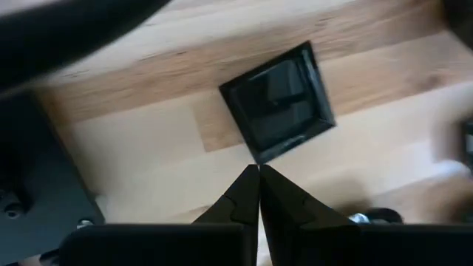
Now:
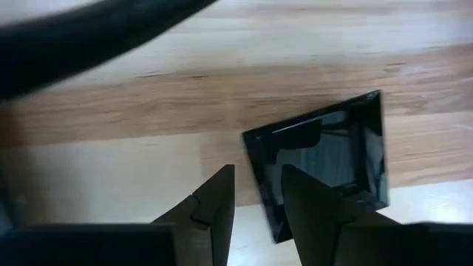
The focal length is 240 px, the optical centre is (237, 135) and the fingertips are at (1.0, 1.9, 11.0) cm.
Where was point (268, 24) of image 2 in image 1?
[225, 6]
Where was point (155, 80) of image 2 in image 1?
[151, 60]
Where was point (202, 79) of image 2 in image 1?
[184, 54]
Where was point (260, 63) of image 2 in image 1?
[225, 36]
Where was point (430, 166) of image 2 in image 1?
[367, 94]
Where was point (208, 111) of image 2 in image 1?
[192, 77]
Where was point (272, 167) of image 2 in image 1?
[247, 112]
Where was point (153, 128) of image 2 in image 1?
[156, 97]
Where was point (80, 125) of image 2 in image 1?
[105, 102]
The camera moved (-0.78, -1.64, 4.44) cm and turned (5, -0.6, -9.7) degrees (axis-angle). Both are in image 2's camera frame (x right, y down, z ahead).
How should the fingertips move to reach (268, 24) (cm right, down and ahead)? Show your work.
Same point in image 1: (225, 6)
Lens distortion: small
Without the rotation = (225, 6) rotated by (-5, 0.6, 9.7) degrees = (247, 32)
Disparity in x = 247 − 268 = -21 px
Pixels from centre = 247 − 237 = 10 px
Depth = (focal length × move right − pixels from centre × move ahead) ÷ disparity = (240 × (-0.78) − 10 × 4.44) ÷ (-21) = (-187.2 − 44.4) ÷ (-21) = -231.6 ÷ (-21) = 11.0 cm
Right of the camera = (x − centre x) × depth ÷ focal length = (268 − 237) × 11.0 ÷ 240 = 1.4 cm
Down from the camera = (y − centre y) × depth ÷ focal length = (24 − 135) × 11.0 ÷ 240 = -5.1 cm
Offset = (right, down, depth) − fingertips = (1.4, -5.1, 11.0) − (1.0, 1.9, 11.0) = (0.4, -7.0, 0.0) cm
Between the fingers? no
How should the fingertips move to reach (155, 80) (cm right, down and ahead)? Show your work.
Same point in image 1: (151, 60)
Lens distortion: small, but the shift is too small to rely on once the turn is undone
Estimated depth ≈ 10.2 cm
Right of the camera = (x − centre x) × depth ÷ focal length = (155 − 237) × 10.2 ÷ 240 = -3.5 cm
Down from the camera = (y − centre y) × depth ÷ focal length = (80 − 135) × 10.2 ÷ 240 = -2.3 cm
Offset = (right, down, depth) − fingertips = (-3.5, -2.3, 10.2) − (1.0, 1.9, 11.0) = (-4.5, -4.2, -0.8) cm
Between the fingers? no
